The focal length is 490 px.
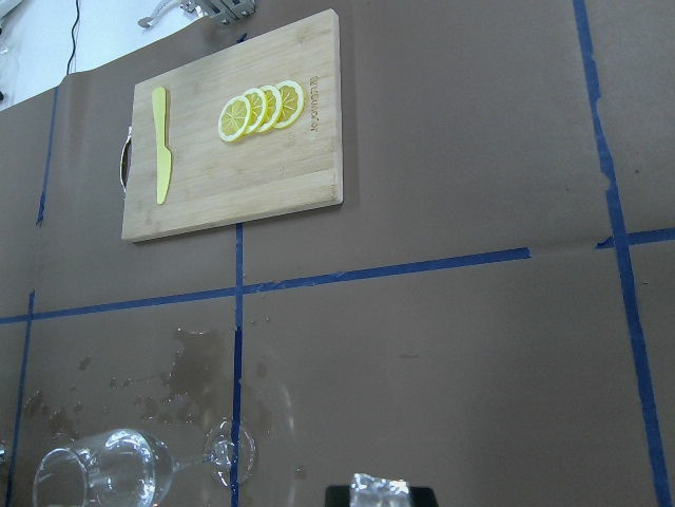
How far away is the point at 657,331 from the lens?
0.382 m

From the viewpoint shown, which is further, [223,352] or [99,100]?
[99,100]

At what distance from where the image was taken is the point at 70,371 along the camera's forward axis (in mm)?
679

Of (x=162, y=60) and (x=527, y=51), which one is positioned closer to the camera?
(x=527, y=51)

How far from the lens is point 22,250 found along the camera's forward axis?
2.597ft

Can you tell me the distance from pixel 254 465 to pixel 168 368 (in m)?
0.168

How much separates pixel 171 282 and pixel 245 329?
0.447 ft

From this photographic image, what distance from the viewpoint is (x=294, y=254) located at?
55.0 cm

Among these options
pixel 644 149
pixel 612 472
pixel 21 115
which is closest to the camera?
pixel 612 472

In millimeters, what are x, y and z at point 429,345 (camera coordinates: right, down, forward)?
(86, 89, 460)

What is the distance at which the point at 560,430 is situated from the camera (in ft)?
1.306

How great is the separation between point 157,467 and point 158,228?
0.320 metres

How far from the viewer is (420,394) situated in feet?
1.493

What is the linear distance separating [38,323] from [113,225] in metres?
0.198

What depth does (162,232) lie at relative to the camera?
2.073 feet

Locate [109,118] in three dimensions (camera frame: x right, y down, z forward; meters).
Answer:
(-0.357, -0.207, 0.757)

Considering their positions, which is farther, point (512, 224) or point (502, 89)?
point (502, 89)

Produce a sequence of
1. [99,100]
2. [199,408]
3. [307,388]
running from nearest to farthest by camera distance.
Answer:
[307,388] → [199,408] → [99,100]

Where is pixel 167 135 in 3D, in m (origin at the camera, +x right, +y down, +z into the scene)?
(-0.232, -0.157, 0.661)

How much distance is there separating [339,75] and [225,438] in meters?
0.431

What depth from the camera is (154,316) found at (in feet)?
2.059

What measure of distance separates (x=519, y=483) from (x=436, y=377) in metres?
0.107

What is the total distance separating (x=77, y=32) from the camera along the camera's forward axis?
104.9 cm
